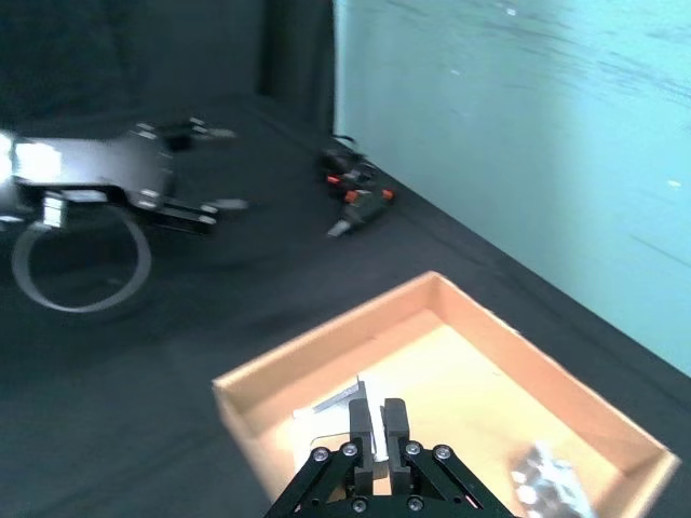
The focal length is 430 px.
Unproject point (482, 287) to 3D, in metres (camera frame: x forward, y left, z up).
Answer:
(0.415, -0.134, -0.027)

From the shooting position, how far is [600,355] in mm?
361

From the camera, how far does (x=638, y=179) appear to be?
575mm

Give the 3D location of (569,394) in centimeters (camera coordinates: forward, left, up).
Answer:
(29.7, -15.8, -9.5)

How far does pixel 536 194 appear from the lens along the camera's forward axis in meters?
0.711

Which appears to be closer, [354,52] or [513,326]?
[513,326]

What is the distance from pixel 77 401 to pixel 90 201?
14.0 cm

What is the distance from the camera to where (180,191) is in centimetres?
50.2

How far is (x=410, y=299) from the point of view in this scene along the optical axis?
35.9 cm

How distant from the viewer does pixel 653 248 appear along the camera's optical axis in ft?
1.923

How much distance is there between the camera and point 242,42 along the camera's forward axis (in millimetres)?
805

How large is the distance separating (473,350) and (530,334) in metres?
0.062

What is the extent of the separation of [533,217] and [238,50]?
0.629 m

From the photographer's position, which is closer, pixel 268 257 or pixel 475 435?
pixel 475 435

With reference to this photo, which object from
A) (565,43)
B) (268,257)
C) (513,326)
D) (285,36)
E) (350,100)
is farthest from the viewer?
(350,100)

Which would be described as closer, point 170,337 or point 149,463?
point 149,463

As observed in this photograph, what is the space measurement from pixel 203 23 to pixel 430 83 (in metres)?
0.432

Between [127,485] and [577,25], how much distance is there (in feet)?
2.356

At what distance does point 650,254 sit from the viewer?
23.34 inches

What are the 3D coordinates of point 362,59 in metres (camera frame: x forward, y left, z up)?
(0.967, -0.040, 0.458)

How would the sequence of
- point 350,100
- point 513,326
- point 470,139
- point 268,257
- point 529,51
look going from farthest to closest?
point 350,100, point 470,139, point 529,51, point 268,257, point 513,326

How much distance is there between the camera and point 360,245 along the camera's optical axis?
452 millimetres

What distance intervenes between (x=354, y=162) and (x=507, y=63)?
1.186 ft
